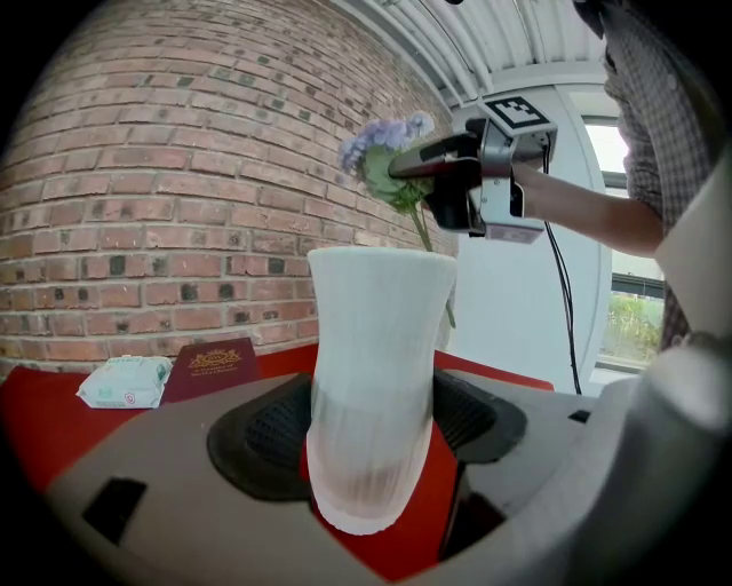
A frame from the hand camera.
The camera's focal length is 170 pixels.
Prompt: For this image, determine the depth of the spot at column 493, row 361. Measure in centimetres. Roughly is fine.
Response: Roughly 115 centimetres.

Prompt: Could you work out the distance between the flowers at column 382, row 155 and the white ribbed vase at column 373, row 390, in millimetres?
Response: Roughly 247 millimetres.

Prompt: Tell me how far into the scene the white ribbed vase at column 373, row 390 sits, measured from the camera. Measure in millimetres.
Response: Roughly 64 millimetres.

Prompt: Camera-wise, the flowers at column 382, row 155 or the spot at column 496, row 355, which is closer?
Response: The flowers at column 382, row 155.

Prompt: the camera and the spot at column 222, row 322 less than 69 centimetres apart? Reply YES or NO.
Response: YES.

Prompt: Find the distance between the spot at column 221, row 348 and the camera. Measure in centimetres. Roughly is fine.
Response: Roughly 27 centimetres.

